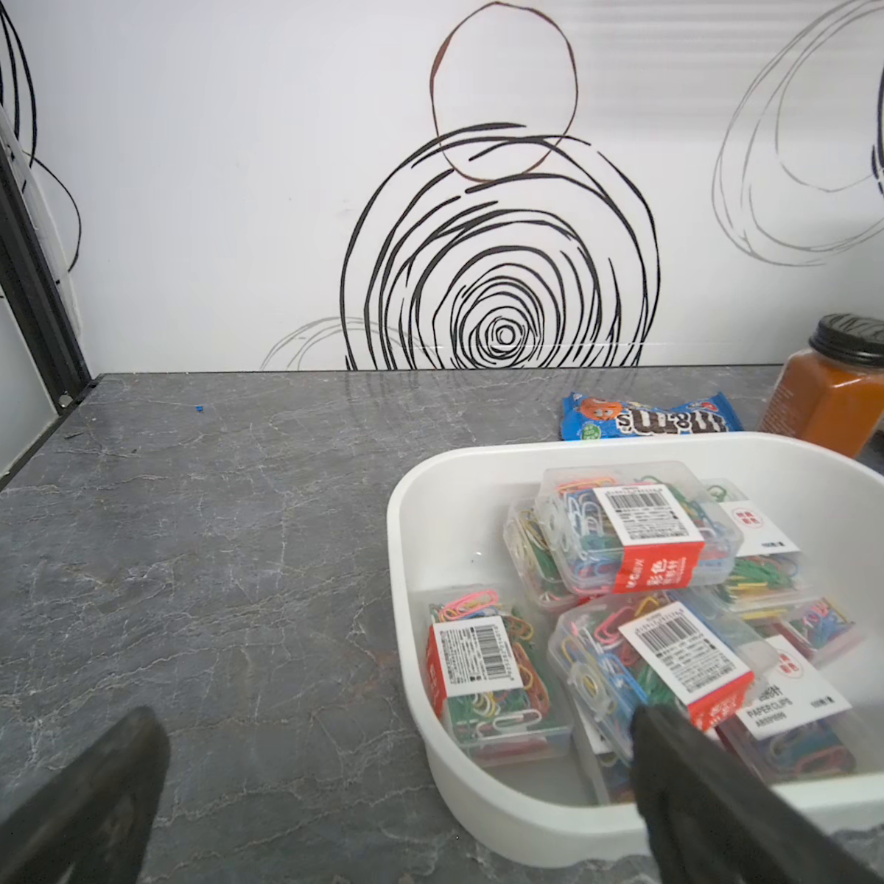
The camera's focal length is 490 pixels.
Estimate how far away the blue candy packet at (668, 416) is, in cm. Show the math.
Actual span ~ 13.1 cm
Edge pixels: (561, 416), (737, 416)
Span in pixels = 737 - 561 = 176 px
Distance = focal length * actual span / span in pixels = 490 * 13.1 / 176 = 36.5 cm
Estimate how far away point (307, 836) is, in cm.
18.3
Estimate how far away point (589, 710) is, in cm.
18.7
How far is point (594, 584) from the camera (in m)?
0.200
